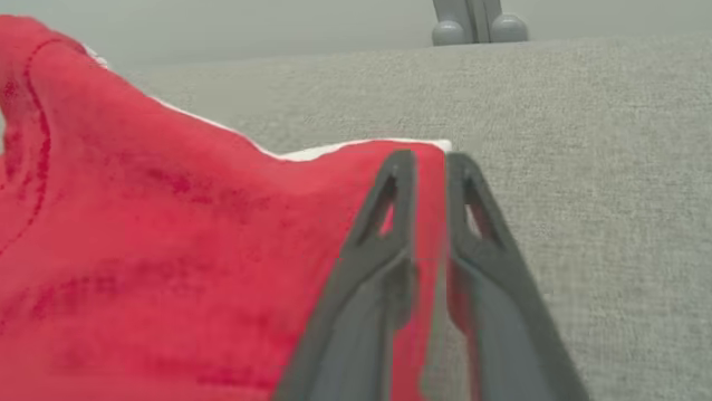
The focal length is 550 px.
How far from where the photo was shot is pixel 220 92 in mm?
348

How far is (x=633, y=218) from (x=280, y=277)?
12.4cm

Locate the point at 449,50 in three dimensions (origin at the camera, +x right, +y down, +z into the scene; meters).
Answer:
(0.058, -0.092, 0.327)

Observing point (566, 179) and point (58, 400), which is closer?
point (58, 400)

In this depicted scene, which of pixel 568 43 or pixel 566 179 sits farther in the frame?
pixel 568 43

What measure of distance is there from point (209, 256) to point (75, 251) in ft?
0.122

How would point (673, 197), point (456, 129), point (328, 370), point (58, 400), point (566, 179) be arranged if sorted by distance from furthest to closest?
point (456, 129), point (566, 179), point (673, 197), point (58, 400), point (328, 370)

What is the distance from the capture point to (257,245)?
0.459 feet

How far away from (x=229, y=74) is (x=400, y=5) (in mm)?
312

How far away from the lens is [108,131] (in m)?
0.153

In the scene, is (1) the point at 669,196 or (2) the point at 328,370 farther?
(1) the point at 669,196

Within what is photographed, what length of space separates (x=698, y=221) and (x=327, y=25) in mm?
554

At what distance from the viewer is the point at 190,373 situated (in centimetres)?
12.9

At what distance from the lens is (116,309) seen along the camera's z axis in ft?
0.464

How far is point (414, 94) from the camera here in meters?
0.285

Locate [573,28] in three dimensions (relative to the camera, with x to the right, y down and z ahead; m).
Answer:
(0.237, -0.186, 0.563)

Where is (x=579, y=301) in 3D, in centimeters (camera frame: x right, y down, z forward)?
(6.9, 3.1, 17.0)

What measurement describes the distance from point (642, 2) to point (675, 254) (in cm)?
45.0

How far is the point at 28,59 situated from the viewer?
0.155m

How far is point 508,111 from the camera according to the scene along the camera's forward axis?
25.1 centimetres

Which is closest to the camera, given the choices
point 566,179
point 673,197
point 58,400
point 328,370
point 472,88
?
point 328,370

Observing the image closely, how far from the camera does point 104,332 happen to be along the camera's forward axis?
5.41 inches

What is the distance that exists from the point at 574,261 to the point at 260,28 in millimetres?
604
